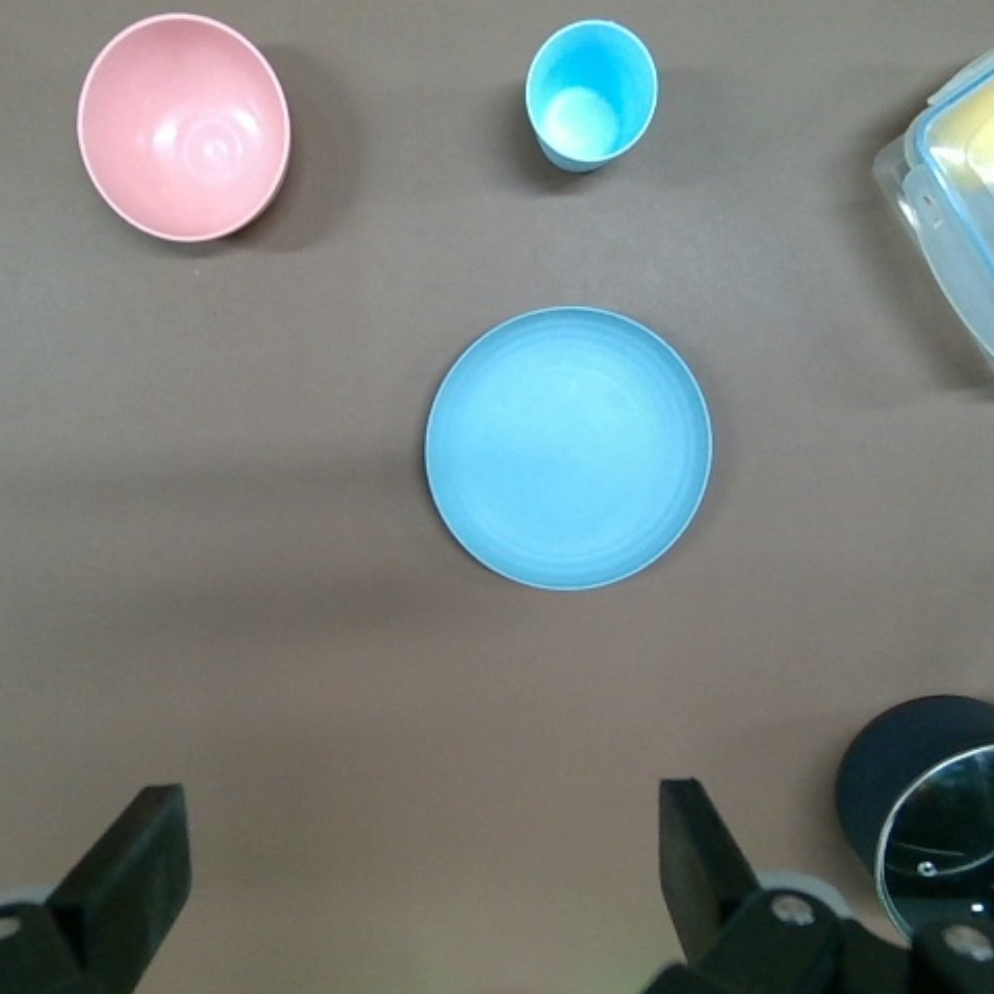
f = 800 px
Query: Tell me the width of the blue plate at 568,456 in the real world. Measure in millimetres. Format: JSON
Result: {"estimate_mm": 202}
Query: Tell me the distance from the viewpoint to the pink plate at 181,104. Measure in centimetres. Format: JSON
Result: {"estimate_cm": 53.8}
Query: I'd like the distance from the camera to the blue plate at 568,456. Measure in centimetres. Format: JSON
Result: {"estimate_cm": 58.3}
